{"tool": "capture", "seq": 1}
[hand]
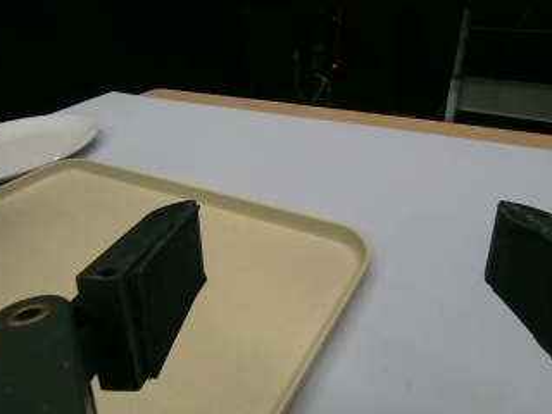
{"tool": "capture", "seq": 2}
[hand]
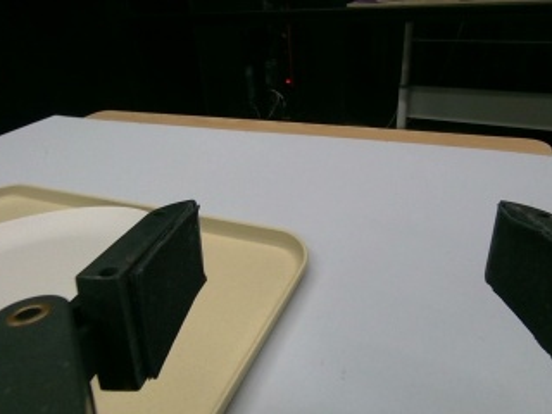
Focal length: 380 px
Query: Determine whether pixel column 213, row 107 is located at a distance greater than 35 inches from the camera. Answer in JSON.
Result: {"answer": true}
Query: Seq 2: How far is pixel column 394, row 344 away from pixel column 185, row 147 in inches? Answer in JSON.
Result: {"answer_in": 15.1}
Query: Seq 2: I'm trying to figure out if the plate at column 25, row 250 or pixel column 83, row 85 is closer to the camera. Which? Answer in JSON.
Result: {"answer": "plate at column 25, row 250"}
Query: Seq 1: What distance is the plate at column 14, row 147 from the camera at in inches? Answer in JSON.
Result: {"answer_in": 20.5}
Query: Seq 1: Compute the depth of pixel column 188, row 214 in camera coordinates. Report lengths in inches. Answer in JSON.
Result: {"answer_in": 3.6}
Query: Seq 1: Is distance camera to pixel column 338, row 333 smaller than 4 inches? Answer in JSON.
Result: {"answer": false}
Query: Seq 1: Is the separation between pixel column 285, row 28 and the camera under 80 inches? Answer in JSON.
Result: {"answer": true}
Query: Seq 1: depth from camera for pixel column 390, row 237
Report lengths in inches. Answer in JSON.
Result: {"answer_in": 11.3}
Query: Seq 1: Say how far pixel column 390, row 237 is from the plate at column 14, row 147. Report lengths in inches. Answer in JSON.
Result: {"answer_in": 19.6}
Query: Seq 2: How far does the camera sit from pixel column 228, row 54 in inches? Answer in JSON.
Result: {"answer_in": 60.1}
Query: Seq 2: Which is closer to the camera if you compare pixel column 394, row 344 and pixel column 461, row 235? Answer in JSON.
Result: {"answer": "pixel column 394, row 344"}
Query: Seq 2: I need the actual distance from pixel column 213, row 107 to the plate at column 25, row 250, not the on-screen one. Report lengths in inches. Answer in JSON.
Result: {"answer_in": 54.0}
